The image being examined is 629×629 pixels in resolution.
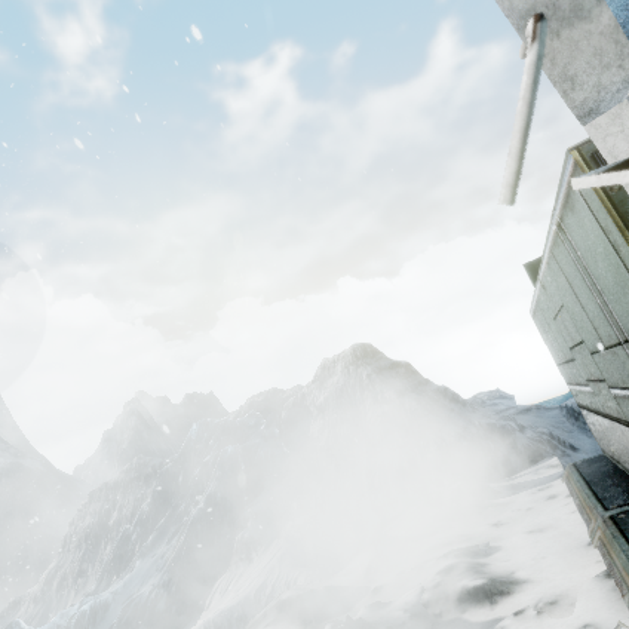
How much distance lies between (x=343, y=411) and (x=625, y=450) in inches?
365

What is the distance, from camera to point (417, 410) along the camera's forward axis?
43.4ft

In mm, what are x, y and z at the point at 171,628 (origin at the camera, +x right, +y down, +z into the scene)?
(-3311, 7190, 11284)

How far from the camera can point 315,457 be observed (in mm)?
14514

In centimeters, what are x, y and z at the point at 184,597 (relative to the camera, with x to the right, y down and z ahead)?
(-316, 682, 1185)

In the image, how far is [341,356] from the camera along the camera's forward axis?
16.6m

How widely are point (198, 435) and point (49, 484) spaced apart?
33422 millimetres

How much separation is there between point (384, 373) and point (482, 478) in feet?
15.1

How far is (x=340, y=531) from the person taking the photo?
454 inches

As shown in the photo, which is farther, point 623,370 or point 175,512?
point 175,512

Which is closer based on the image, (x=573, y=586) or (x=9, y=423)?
(x=573, y=586)

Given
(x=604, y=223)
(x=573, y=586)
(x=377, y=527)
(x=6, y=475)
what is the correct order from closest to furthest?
(x=604, y=223), (x=573, y=586), (x=377, y=527), (x=6, y=475)

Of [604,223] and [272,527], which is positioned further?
[272,527]

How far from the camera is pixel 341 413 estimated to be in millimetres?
14592

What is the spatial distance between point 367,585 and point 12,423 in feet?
228

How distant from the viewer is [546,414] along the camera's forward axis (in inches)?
590

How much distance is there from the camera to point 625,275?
276cm

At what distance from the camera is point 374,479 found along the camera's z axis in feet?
39.9

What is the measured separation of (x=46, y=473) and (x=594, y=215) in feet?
170

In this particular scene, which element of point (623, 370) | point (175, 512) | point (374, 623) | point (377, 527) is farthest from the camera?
point (175, 512)

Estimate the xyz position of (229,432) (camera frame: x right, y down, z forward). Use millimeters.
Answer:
(-3025, 4111, 16941)

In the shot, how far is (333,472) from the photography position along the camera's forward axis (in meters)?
13.5

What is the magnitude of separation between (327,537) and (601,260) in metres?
10.2
